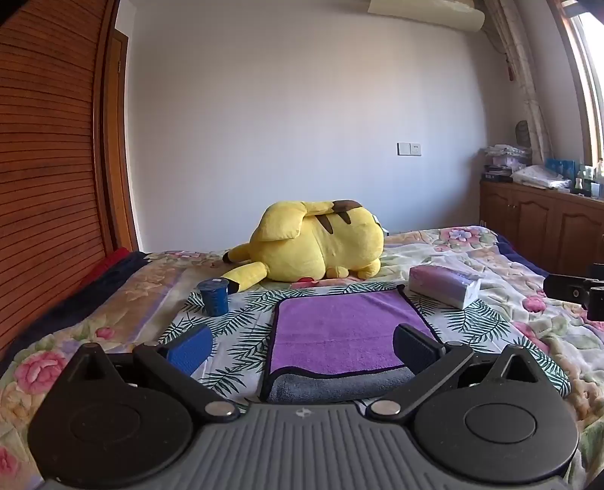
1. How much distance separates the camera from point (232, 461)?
44 millimeters
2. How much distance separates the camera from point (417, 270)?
571 millimeters
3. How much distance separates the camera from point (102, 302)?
540 millimeters
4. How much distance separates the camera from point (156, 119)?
1457 millimeters
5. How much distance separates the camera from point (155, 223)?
1674 millimeters
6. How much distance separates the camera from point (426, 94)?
1452 millimeters
